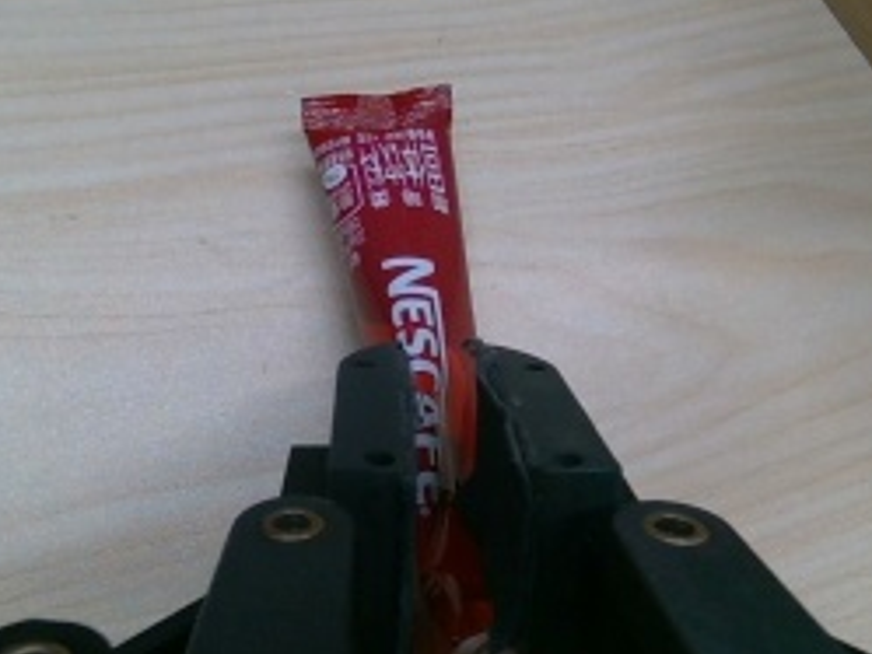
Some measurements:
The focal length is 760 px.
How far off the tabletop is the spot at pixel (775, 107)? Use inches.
0.0 in.
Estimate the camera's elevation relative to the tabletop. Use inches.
4.4 in.
